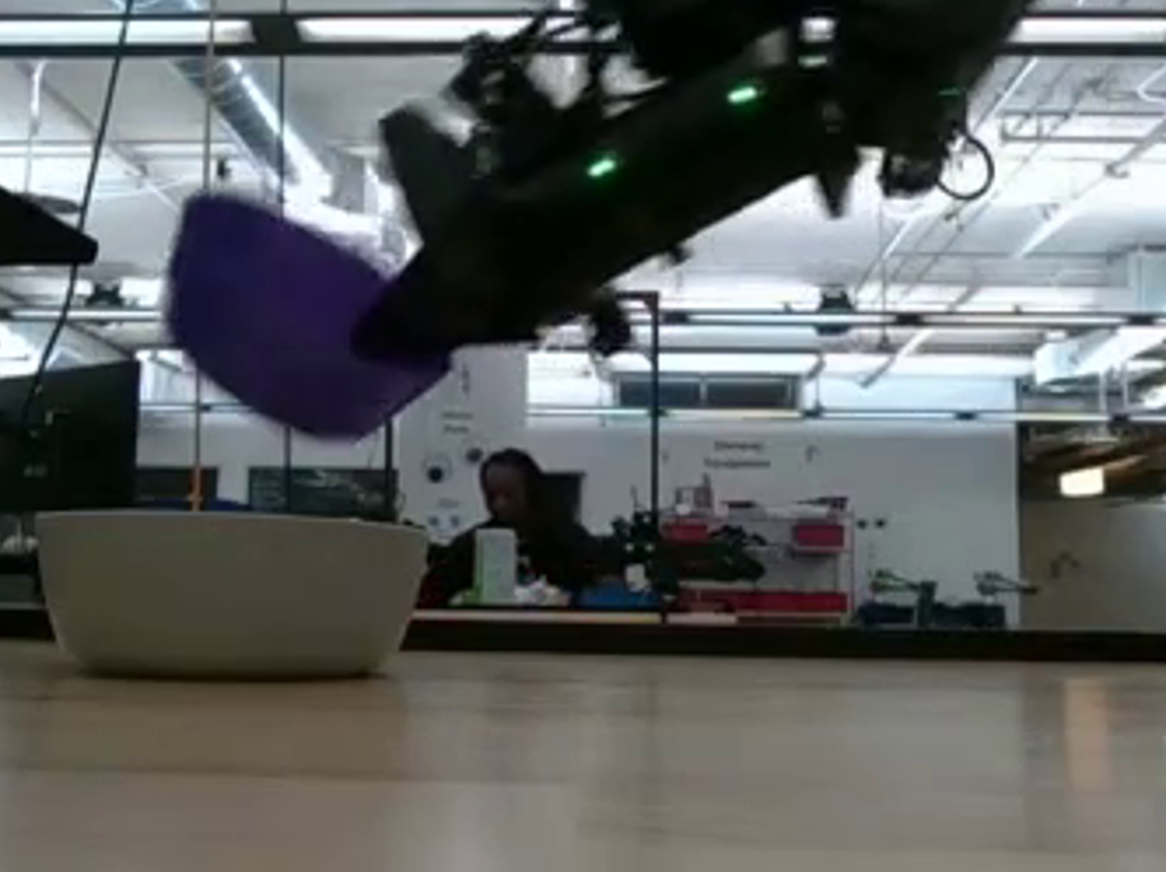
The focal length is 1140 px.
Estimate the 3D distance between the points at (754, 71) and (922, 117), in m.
0.067
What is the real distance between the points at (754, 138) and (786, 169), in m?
0.019
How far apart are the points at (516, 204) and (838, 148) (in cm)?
12.4
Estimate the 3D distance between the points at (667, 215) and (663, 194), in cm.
0.9
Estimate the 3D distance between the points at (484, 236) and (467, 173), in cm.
2.2
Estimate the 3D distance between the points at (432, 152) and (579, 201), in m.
0.072
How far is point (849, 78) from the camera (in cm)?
43.9
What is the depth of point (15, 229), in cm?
46.7
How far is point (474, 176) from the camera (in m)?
0.392
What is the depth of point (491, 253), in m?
0.406
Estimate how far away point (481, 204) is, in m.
0.388
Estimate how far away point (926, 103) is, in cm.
42.0
